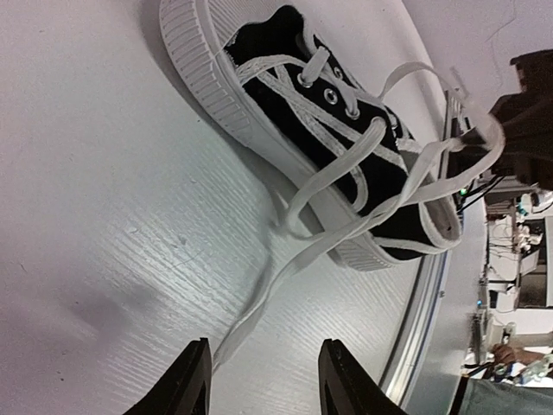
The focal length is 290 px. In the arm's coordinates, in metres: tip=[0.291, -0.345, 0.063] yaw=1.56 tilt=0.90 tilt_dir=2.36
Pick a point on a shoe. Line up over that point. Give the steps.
Shoe: pixel (254, 62)
Where the gripper would land: (191, 317)
Gap right in the image ≈ 0.002 m
Gap up in the image ≈ 0.117 m
Image right, in the arm's axes = (cos(yaw), sin(yaw)) = (cos(1.56), sin(1.56)) = (0.011, 1.000)
Image up, in the arm's axes = (-sin(yaw), cos(yaw)) = (-1.000, 0.011)
Move = gap right × image right + gap up × image up = 0.002 × (0.011, 1.000) + 0.117 × (-1.000, 0.011) = (-0.117, 0.003) m
Target = tip + move = (0.291, -0.345) + (-0.117, 0.003) = (0.174, -0.342) m
Length of the move = √((-0.117)² + 0.003²) = 0.117 m
Already lined up (within 0.02 m)? 0.117 ≥ 0.02, so no
